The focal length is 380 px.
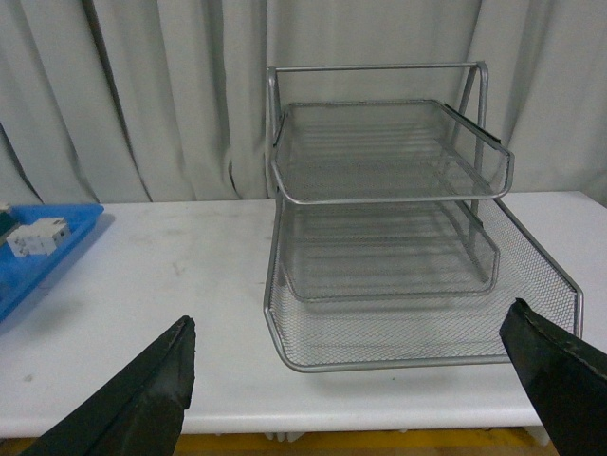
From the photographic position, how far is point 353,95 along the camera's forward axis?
0.633 m

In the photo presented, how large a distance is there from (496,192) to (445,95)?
0.986 feet

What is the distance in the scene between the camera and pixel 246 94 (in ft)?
2.024

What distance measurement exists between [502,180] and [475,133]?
9.7cm

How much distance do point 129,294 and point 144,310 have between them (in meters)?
0.043

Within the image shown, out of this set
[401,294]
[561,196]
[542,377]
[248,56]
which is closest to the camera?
[542,377]

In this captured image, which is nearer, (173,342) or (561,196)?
(173,342)

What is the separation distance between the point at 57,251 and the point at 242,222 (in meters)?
0.289

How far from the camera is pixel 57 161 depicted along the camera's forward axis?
2.232ft

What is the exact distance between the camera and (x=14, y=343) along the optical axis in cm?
44.5

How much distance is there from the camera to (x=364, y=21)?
1.877 ft

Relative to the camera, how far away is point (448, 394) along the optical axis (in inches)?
14.62

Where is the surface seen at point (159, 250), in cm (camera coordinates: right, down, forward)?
(-23.0, 2.8, 60.3)

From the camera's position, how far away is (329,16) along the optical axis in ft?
1.863

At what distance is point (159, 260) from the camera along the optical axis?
0.581 metres

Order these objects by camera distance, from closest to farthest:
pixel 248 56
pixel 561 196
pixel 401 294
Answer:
pixel 401 294 → pixel 248 56 → pixel 561 196

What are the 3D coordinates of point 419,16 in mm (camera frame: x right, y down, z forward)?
(176, -329, 570)

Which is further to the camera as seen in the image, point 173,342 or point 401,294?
point 401,294

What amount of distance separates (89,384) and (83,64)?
0.480m

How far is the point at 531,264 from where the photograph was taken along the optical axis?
13.39 inches

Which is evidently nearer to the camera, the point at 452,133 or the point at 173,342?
the point at 173,342

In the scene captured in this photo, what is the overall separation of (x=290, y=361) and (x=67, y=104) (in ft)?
1.947

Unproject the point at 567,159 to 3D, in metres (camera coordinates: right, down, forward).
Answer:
(0.487, -0.136, 0.691)
